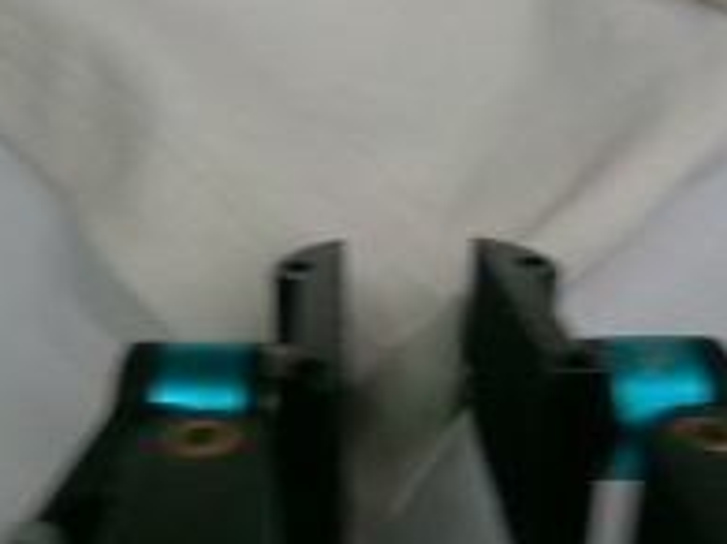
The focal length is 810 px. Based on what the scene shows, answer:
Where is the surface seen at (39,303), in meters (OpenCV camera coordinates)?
(-0.064, 0.006, 0.156)

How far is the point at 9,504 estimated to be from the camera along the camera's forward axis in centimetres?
13.1

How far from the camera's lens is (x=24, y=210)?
0.166m

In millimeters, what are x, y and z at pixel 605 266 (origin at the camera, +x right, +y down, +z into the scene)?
(48, -1, 165)

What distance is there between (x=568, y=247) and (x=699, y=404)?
8.1cm

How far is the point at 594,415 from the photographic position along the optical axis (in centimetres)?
8.2

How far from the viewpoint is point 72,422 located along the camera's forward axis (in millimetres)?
142

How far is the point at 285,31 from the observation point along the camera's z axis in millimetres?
182

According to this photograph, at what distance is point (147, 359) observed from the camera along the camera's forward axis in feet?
0.278

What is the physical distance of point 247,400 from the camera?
0.264ft

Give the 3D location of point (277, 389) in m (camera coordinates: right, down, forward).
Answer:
(-0.009, 0.012, 0.082)

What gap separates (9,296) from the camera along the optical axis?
0.514ft

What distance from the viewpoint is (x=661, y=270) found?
167 mm
